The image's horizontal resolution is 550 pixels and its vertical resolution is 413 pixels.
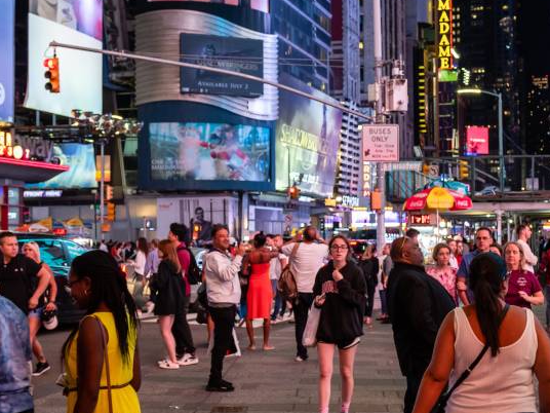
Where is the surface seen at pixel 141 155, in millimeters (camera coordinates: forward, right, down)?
(67309, -9812, -3725)

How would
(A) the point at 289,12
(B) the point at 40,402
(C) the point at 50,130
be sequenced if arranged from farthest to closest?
(A) the point at 289,12 → (C) the point at 50,130 → (B) the point at 40,402

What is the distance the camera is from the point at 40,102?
129 ft

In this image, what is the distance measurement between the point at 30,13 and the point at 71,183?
24757 mm

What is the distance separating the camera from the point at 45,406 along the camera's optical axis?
32.0ft

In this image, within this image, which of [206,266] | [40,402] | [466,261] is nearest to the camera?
[40,402]

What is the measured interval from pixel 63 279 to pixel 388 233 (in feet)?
100

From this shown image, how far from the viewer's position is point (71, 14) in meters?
41.8

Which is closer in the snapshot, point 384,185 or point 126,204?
point 384,185

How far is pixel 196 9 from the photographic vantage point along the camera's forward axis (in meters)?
66.9

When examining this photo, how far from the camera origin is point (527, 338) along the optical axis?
4.55m

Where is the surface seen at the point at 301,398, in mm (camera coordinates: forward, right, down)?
(10210, 299, 2175)

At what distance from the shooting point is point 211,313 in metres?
11.9

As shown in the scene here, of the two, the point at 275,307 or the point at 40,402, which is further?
the point at 275,307

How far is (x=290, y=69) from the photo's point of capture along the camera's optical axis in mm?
78459

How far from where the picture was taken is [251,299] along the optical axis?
14.7m

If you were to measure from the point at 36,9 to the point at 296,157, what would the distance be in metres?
40.3

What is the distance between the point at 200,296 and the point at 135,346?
10775 millimetres

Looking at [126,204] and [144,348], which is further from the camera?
[126,204]

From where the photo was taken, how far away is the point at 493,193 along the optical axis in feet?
93.6

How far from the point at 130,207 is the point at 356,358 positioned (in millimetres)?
56112

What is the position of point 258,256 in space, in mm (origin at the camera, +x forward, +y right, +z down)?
(14511, -266, 800)

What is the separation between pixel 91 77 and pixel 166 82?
24.3 metres
